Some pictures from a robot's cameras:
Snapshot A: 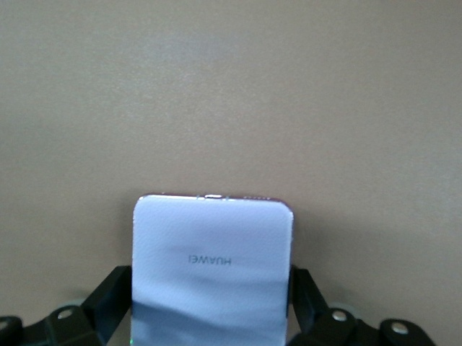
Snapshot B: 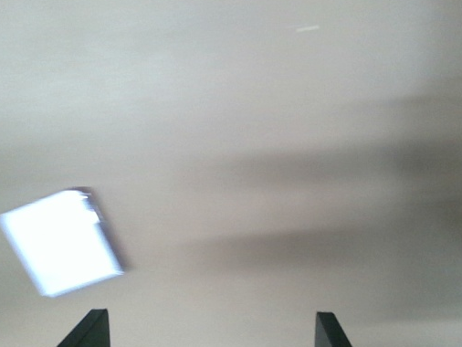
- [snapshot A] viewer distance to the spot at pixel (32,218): 14 cm
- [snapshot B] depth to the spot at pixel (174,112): 31 cm
